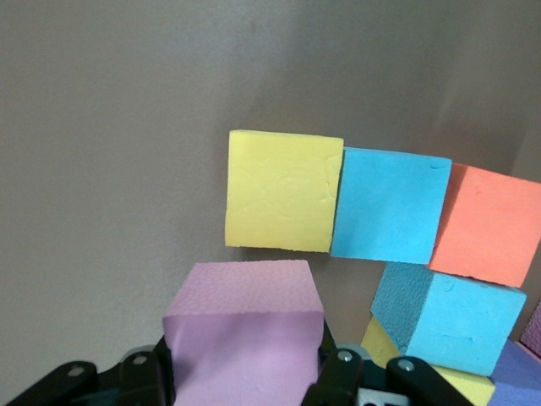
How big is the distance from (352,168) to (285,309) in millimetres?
86

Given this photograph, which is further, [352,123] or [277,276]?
[352,123]

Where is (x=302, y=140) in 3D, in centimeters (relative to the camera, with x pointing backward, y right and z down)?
(-16.4, 1.5, -3.2)

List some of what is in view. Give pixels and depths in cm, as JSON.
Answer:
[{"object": "light blue block", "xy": [389, 205], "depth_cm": 17.5}, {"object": "orange block", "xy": [490, 223], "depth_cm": 18.0}, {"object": "pink block", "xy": [246, 331], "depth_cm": 11.5}]

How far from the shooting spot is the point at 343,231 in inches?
6.97

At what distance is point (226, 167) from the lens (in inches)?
9.05

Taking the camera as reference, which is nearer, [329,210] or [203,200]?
[329,210]

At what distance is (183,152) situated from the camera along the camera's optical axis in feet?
0.742

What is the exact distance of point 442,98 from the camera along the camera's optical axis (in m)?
0.225

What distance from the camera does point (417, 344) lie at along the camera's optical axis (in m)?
0.198

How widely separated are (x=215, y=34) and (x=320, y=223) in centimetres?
14.0

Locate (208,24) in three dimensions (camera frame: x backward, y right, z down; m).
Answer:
(-0.209, -0.041, -0.115)

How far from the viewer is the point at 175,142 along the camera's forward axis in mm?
224

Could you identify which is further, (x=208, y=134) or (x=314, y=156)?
(x=208, y=134)

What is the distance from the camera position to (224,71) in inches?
8.47

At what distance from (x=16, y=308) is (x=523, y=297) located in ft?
1.146

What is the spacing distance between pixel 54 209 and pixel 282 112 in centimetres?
17.6

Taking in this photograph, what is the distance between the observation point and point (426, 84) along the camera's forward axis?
222 millimetres
